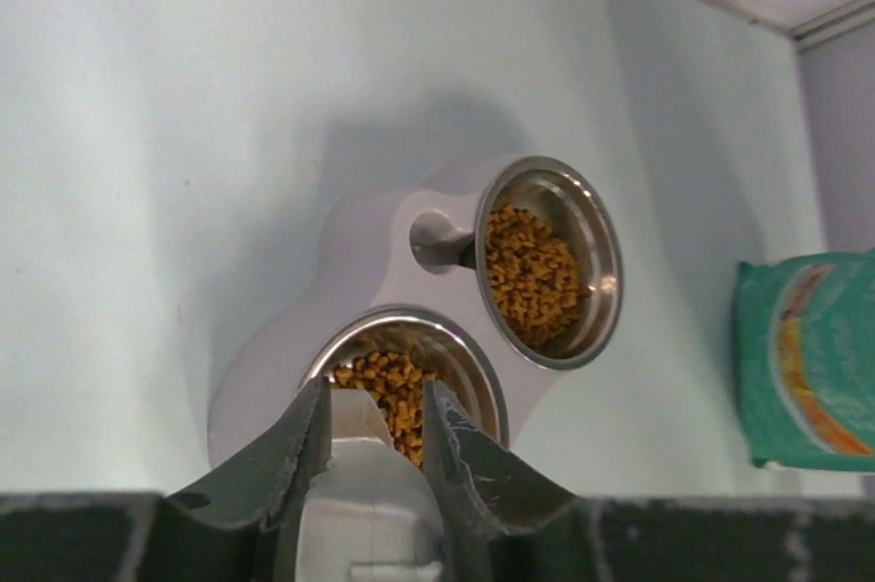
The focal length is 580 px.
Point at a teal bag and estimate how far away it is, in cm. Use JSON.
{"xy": [844, 314], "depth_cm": 44.3}
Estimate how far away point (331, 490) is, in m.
0.093
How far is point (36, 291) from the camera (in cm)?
24.7
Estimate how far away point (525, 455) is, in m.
0.401
